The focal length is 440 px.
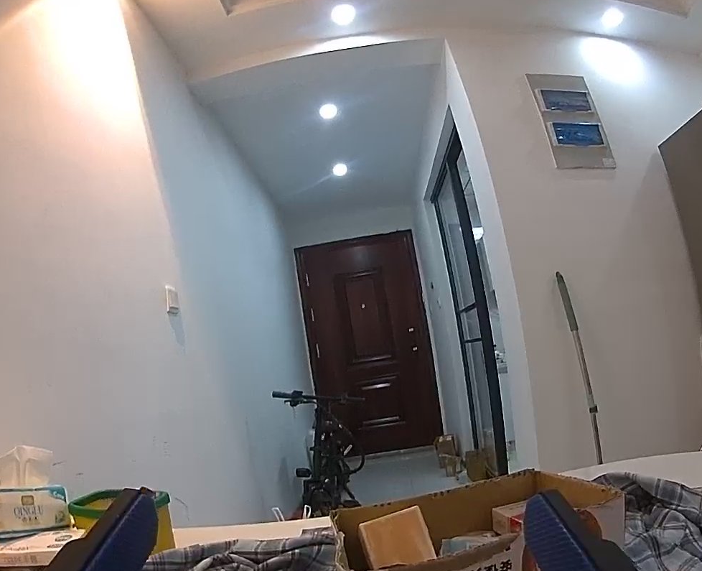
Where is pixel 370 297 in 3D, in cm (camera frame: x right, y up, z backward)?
(19.8, -12.1, -444.7)

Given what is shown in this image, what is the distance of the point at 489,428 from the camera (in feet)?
8.90

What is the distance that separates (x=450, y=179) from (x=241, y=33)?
1666mm

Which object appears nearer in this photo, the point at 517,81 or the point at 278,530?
the point at 278,530

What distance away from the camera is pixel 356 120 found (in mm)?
2740

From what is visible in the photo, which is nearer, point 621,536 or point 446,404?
point 621,536

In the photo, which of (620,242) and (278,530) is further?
(620,242)

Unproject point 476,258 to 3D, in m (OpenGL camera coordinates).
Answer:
(0.777, 0.181, -2.684)

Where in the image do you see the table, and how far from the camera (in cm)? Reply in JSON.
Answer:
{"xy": [695, 465], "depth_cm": 47.4}

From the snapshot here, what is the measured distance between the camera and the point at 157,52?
5.206ft

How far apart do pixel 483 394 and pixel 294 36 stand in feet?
7.92

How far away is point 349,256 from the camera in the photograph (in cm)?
453.1

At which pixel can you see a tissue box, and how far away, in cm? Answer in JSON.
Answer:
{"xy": [20, 508], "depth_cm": 39.5}

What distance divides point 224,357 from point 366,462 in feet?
7.94

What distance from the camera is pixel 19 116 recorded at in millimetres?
740

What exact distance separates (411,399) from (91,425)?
3.67 meters

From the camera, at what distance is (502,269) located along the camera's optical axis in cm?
178.0

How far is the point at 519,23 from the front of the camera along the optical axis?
1868mm

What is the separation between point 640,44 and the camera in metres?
1.85

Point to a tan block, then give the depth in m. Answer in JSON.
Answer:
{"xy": [395, 536], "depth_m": 0.298}
